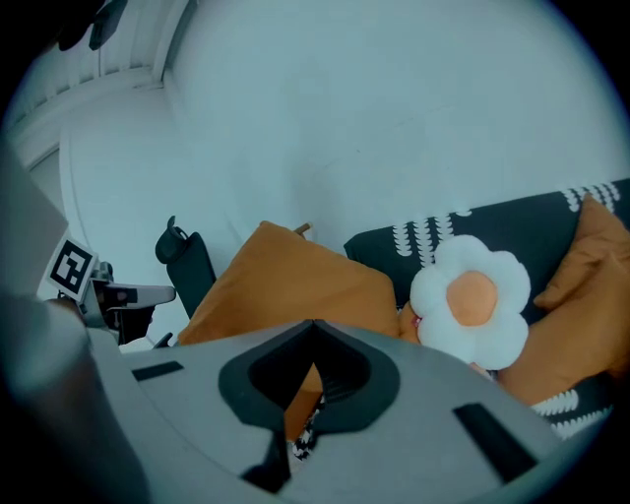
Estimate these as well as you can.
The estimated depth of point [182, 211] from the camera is 76 centimetres.
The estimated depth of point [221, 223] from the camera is 94 centimetres.
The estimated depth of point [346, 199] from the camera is 51 centimetres.
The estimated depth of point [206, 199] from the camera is 87 centimetres.
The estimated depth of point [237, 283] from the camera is 29 centimetres.
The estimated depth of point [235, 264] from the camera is 32 centimetres.
